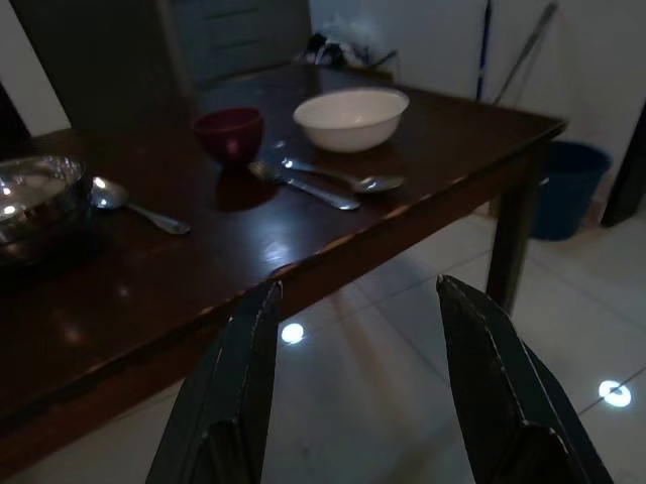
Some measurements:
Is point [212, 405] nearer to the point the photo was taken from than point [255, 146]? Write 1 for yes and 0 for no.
1
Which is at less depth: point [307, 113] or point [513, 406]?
point [513, 406]
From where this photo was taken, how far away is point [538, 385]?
72 mm
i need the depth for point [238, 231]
420 mm
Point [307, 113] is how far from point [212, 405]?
566 mm
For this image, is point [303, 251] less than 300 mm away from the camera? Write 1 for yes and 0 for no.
0
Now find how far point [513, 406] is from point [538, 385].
7 mm
